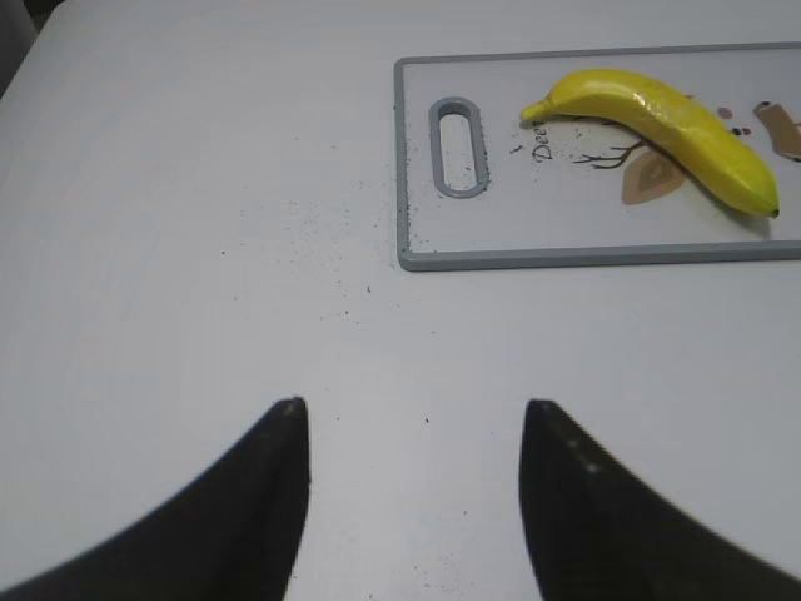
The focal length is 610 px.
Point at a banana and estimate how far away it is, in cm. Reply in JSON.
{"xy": [662, 118], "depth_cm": 43.7}
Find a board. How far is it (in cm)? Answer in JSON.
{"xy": [413, 164], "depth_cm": 46.9}
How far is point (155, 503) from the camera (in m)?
0.332
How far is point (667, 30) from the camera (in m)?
0.548
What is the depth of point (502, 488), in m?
0.324
